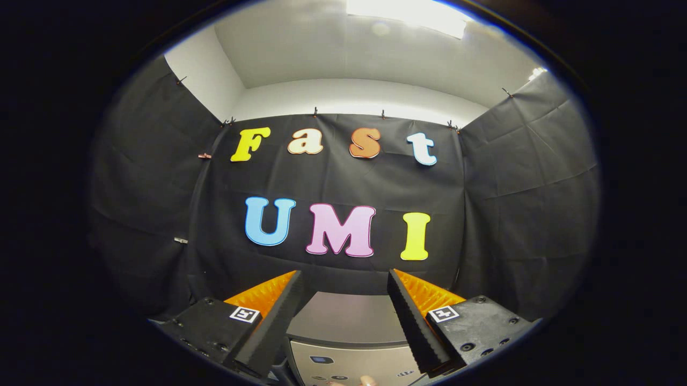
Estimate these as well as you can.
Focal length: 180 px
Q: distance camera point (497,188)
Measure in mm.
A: Depth: 720 millimetres.
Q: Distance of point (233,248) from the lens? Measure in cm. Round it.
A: I'd estimate 88 centimetres.
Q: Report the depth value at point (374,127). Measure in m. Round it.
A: Close to 1.12 metres.
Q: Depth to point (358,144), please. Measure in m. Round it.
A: 1.08 metres.
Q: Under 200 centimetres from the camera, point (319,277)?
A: yes
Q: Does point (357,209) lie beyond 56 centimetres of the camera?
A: yes
